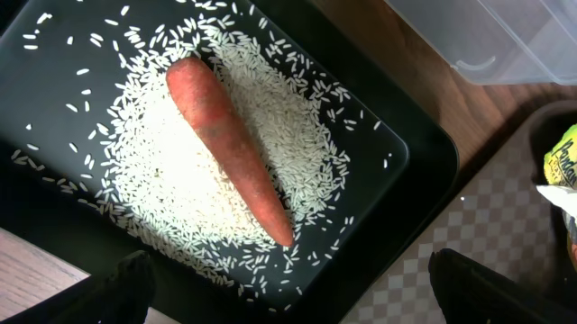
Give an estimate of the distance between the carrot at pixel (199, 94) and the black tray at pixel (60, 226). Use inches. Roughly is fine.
Approx. 4 inches.
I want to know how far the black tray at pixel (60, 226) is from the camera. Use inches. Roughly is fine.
Approx. 6 inches.
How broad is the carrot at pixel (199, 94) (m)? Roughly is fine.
Approx. 0.02 meters.
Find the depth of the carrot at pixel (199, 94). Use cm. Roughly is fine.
Approx. 16 centimeters.
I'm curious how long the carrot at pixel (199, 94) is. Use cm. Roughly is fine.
Approx. 13 centimeters.
